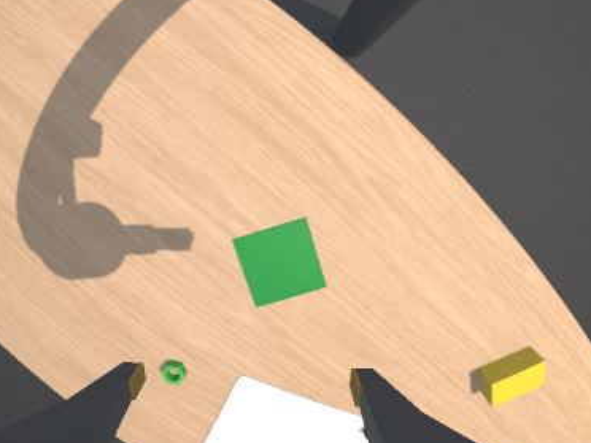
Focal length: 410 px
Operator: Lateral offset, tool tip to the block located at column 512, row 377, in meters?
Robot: right by 0.302 m
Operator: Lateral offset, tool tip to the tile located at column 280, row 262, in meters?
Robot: right by 0.015 m
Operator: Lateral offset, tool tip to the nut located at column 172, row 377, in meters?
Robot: left by 0.114 m
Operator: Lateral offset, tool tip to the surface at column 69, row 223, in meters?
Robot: left by 0.223 m
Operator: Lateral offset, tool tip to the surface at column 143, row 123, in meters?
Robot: left by 0.126 m
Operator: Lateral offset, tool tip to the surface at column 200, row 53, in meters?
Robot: left by 0.066 m
